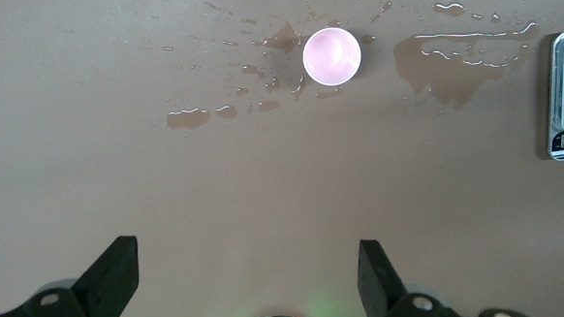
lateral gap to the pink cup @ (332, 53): right 9.3 centimeters
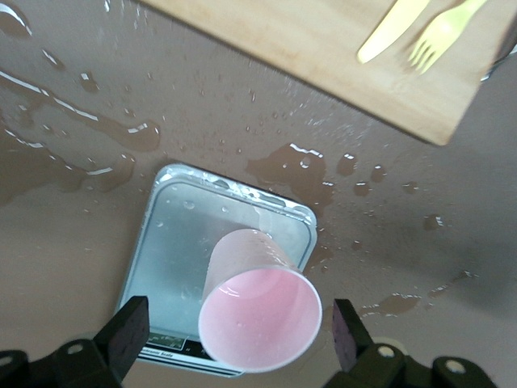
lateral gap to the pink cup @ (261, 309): right 1.0 centimeters
